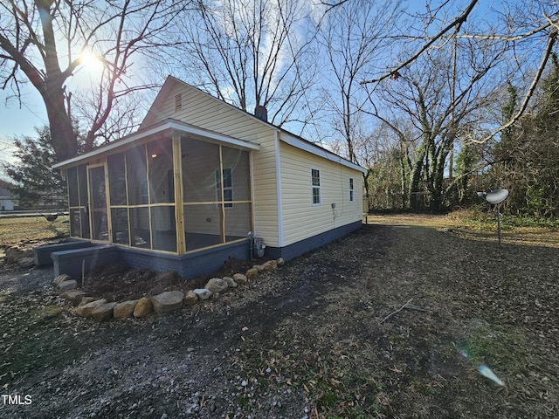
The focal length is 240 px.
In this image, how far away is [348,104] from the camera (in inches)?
756

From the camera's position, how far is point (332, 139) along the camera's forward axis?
2106 cm

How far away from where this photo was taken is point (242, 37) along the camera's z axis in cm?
1598

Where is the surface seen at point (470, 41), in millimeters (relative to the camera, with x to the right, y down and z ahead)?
(2893, -2549, 3625)

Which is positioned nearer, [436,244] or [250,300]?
[250,300]

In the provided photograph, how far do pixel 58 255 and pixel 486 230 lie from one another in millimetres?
13934

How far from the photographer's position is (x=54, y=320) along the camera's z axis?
351 cm

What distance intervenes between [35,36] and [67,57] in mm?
1164

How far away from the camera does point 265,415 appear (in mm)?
1884

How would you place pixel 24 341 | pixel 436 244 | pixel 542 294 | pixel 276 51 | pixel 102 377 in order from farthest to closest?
pixel 276 51, pixel 436 244, pixel 542 294, pixel 24 341, pixel 102 377

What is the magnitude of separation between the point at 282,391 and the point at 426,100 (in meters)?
19.8

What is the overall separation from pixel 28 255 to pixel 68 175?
2.52m

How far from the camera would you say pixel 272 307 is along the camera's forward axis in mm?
3764

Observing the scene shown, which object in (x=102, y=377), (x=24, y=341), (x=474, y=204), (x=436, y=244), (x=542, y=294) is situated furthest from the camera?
(x=474, y=204)

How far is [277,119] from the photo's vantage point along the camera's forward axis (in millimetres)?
18688

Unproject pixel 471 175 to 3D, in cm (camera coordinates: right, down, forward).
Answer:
(1139, -200, 1421)

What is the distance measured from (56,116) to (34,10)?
430 cm

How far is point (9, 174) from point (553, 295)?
2225 centimetres

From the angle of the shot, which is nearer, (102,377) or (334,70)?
(102,377)

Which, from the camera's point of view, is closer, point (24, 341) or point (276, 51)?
point (24, 341)

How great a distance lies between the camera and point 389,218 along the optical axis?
15766mm

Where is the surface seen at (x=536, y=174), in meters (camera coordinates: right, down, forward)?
(11.01, -1.51, 10.23)

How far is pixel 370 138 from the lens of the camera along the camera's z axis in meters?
21.8
